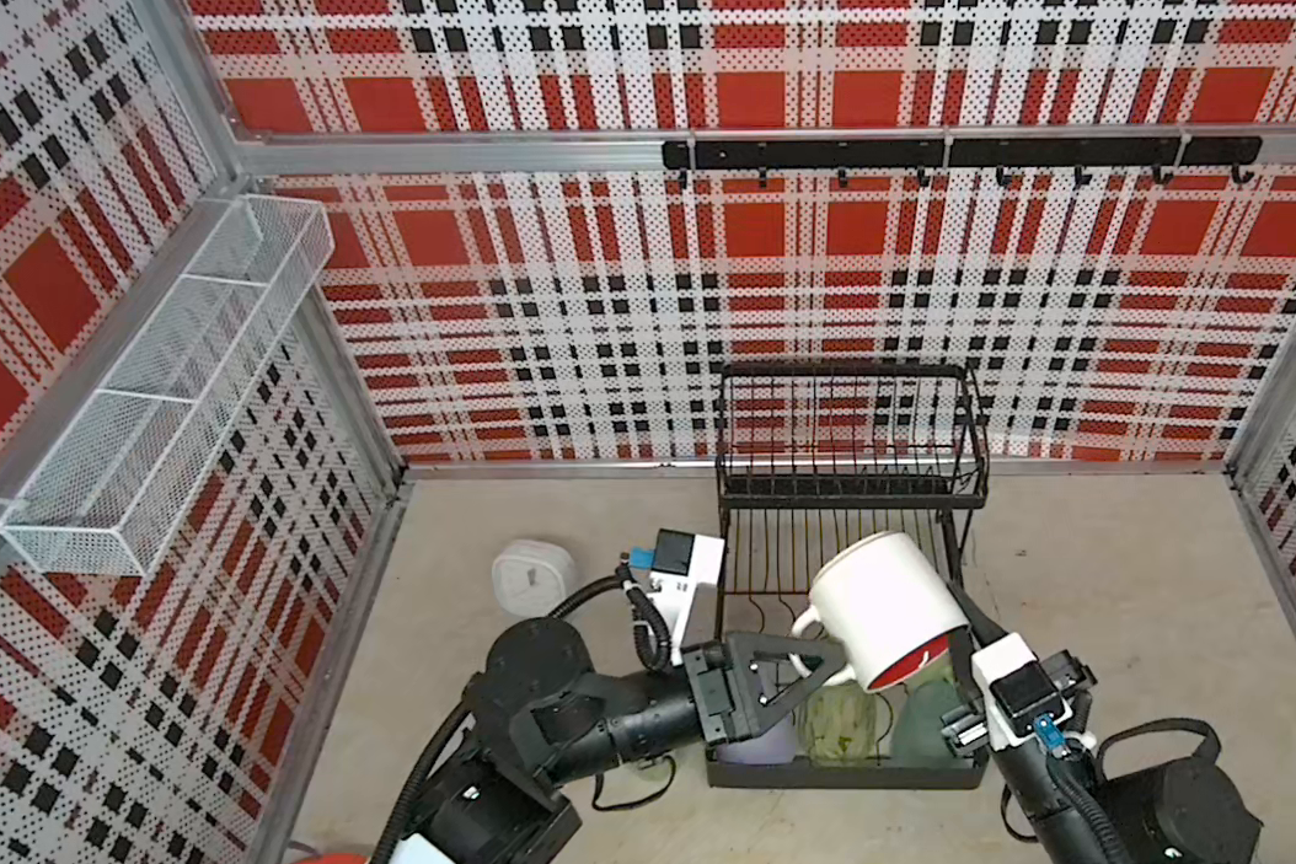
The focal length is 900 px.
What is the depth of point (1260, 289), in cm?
106.7
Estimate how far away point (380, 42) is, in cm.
84.7
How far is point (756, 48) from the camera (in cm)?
85.5
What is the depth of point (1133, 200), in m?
0.985
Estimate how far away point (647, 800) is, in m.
0.607
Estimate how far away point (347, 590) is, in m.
1.161
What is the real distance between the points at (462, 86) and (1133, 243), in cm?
73.4
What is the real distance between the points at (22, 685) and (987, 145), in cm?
96.1
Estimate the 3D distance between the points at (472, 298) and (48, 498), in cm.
52.4
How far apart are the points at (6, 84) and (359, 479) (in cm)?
60.5
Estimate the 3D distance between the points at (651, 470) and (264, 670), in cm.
54.7
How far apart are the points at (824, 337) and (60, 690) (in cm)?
84.4
